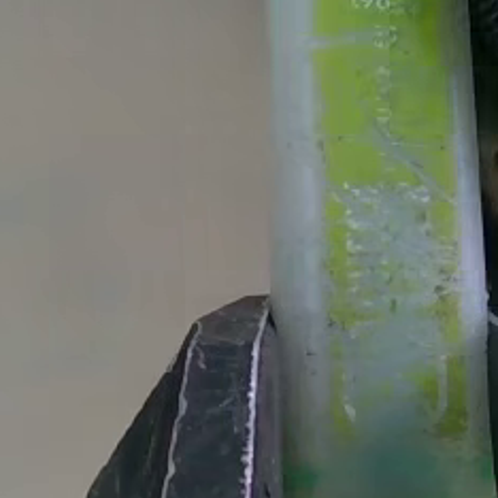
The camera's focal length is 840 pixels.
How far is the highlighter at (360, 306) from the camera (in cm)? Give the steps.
Physical size ≈ 2.4 cm
Edges: (271, 308), (486, 304)
Apparent size = √((486 - 271)² + (308 - 304)²) = 215 px
Distance = focal length · physical size / apparent size = 840 · 2.4 / 215 = 9.4 cm
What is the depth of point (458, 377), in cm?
9.2
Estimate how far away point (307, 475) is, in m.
0.088
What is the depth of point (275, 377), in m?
0.088
